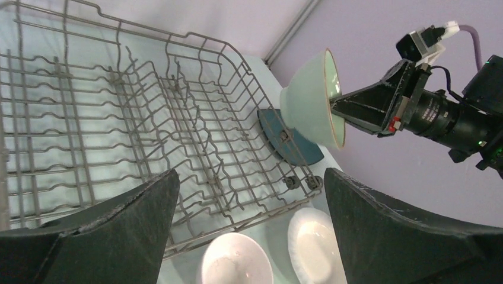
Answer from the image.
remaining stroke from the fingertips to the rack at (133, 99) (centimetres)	28.8
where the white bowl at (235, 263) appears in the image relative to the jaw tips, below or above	below
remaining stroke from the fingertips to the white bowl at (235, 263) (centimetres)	2.3
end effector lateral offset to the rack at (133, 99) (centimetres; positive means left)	22.3
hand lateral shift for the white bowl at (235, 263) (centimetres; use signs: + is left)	2.6
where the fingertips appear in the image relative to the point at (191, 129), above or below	below
